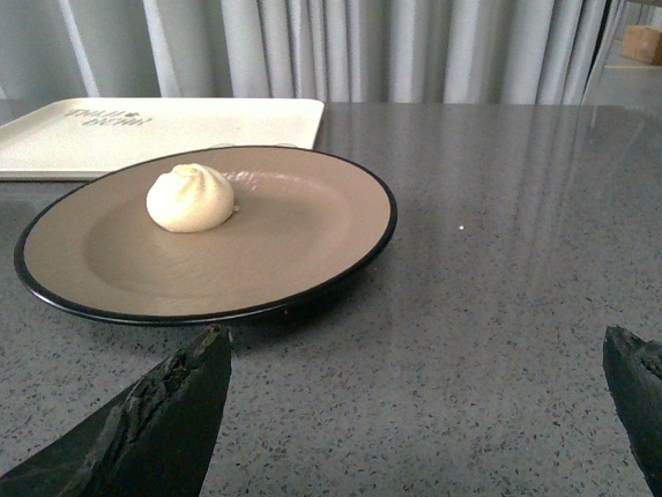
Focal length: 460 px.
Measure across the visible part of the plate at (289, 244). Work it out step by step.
True size ≈ 20.9 cm
Edges: (15, 250), (396, 221)
Size in pixels = √((396 - 15)² + (250 - 221)²) = 382 px
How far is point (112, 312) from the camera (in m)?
0.204
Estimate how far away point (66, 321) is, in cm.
27.2
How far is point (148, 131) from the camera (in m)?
0.582
